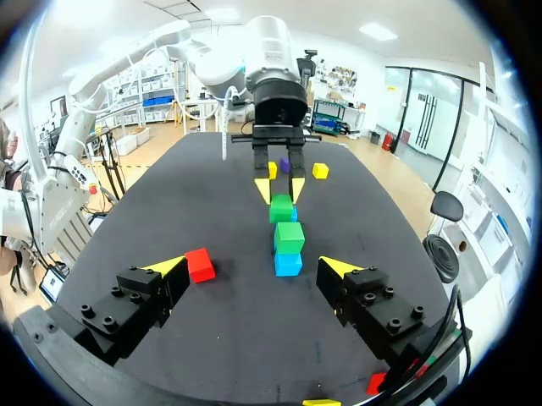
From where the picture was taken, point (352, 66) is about 304.9 centimeters away.
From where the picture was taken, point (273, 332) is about 15.7 centimeters away.
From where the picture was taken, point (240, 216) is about 31.2 centimeters away.
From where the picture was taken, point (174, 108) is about 342.8 centimeters away.
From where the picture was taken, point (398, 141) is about 317.9 centimeters away.
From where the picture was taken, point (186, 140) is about 59.8 centimeters away.
